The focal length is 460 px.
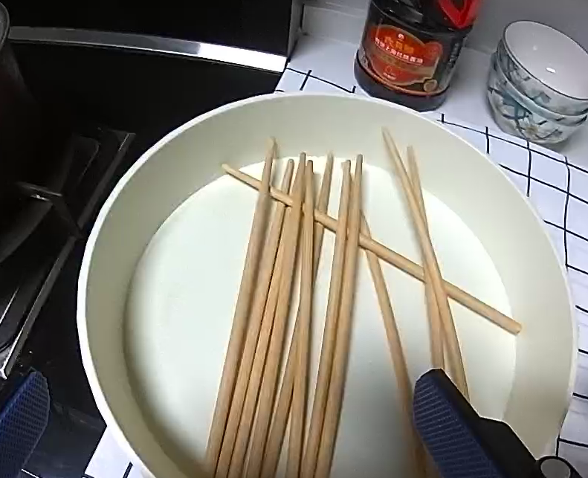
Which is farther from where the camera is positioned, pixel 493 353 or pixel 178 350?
pixel 493 353

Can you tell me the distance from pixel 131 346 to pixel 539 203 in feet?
1.20

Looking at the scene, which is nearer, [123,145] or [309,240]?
[309,240]

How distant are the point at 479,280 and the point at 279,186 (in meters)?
0.16

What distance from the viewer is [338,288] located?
286 millimetres

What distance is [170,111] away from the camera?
1.304 ft

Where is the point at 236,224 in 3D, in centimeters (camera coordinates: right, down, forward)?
(-3.9, -1.0, 30.8)

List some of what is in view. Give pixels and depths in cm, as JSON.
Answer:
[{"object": "round white tray", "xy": [112, 222], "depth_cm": 24.3}]

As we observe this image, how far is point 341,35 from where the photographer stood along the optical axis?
478mm

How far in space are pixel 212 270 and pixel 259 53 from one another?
266 millimetres

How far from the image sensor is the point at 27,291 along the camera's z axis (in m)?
0.28

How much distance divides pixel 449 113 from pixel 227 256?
289 mm

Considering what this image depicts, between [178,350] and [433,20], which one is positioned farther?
[433,20]

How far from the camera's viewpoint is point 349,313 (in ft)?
0.92

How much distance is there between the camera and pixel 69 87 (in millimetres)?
408

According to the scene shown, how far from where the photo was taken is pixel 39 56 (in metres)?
0.43

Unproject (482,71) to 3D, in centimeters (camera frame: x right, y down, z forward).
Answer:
(21.3, -18.3, 45.2)

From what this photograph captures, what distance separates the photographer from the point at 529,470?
7.2 centimetres
